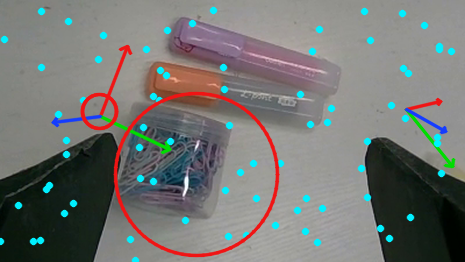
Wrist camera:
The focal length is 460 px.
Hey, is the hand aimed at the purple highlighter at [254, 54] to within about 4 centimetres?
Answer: Nope
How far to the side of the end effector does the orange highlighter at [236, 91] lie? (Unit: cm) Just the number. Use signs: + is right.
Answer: -0.8
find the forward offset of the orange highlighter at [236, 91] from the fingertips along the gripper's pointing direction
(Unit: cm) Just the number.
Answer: 10.8
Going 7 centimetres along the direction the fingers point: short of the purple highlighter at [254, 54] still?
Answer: Yep
